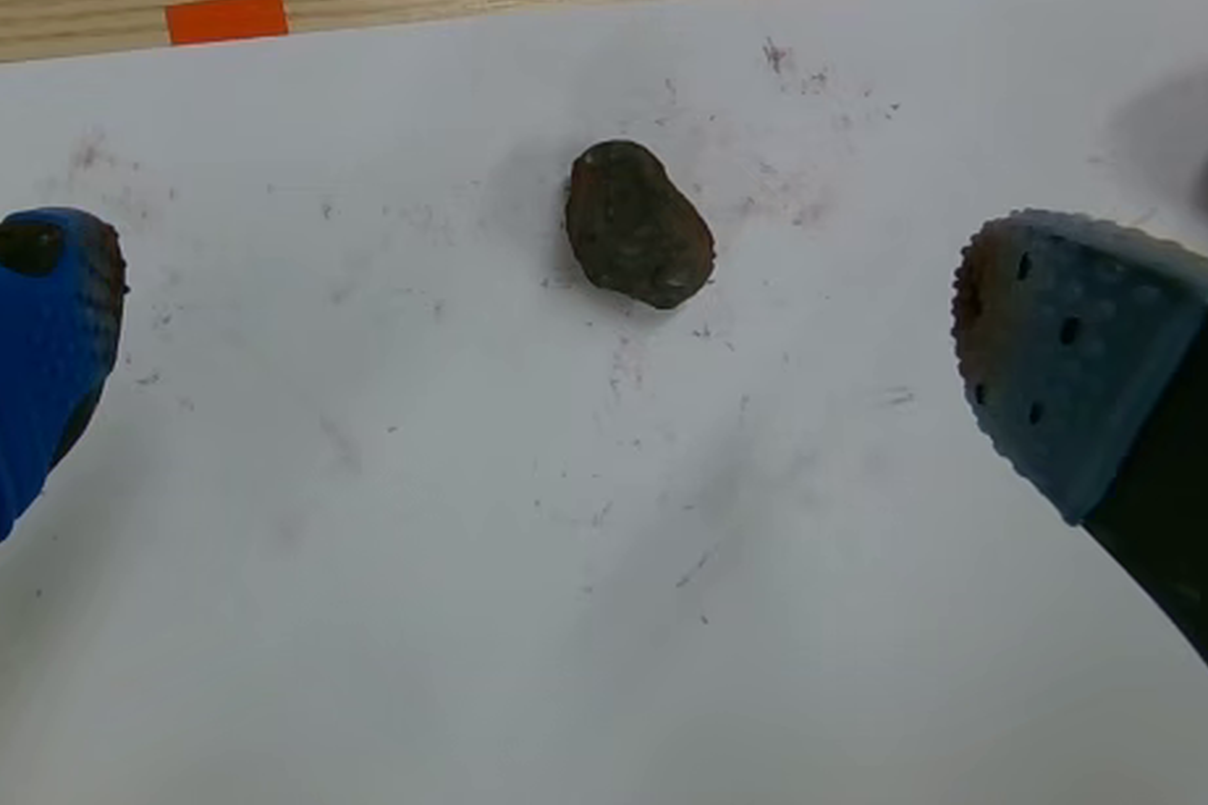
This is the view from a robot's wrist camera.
1. If this photo were rotated 90 degrees counterclockwise, would the white paper at (394, 617) end up nearer the top or bottom?
bottom
2. If the white paper at (394, 617) were pushed directly away from the centre of the photo, which way would it move in the image, left or right?
left
